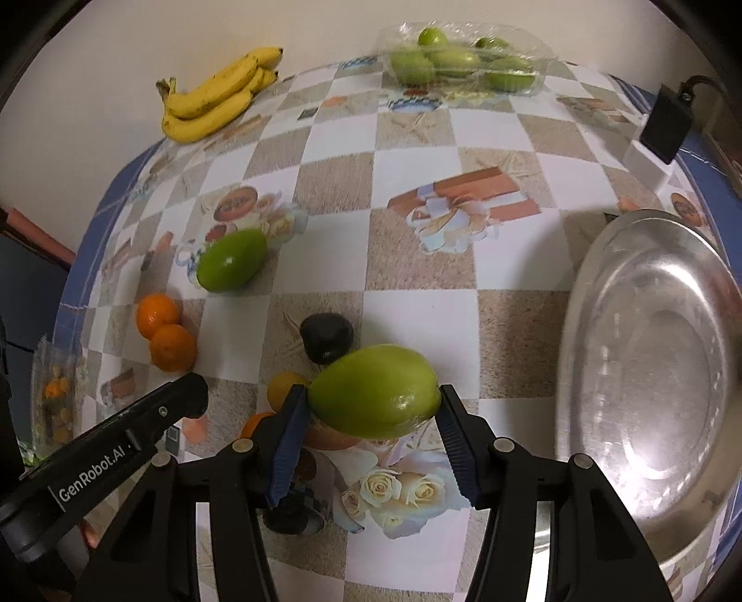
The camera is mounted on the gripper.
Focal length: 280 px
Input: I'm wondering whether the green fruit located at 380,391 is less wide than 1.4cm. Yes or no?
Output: No.
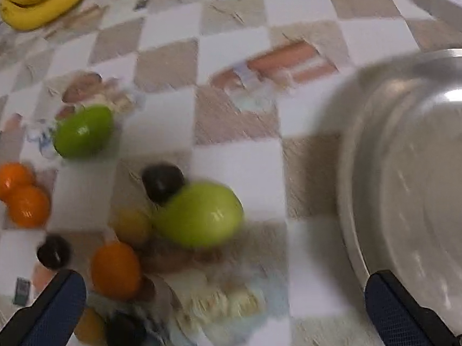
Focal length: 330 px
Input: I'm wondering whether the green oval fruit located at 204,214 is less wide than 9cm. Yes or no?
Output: Yes.
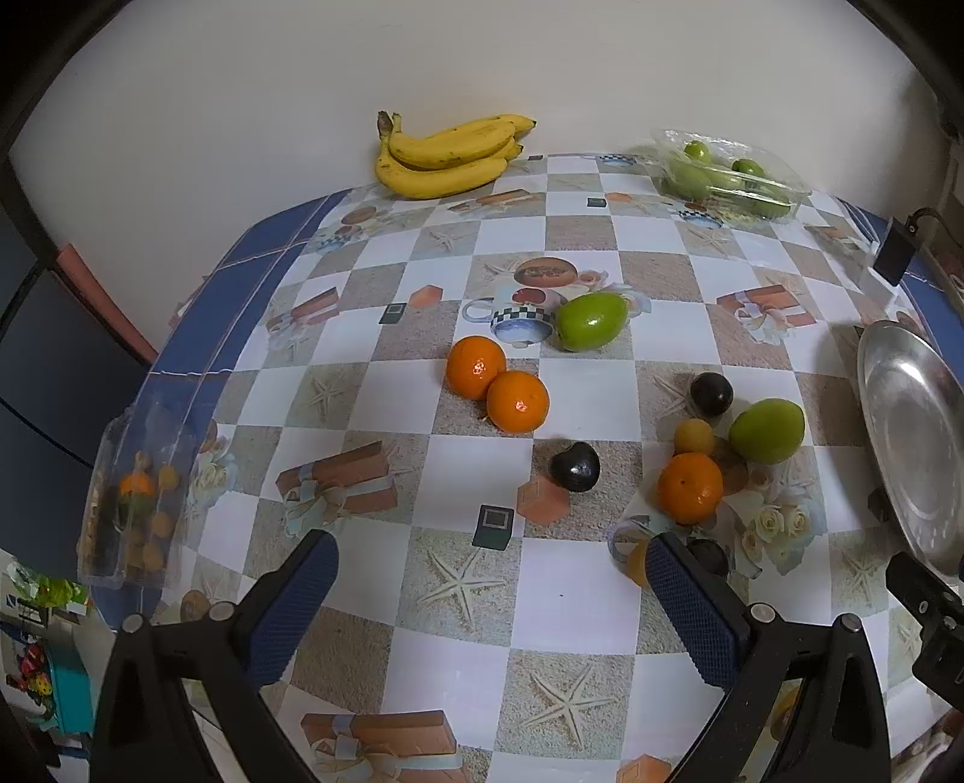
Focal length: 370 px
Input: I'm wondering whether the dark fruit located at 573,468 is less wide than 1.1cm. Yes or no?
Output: No.
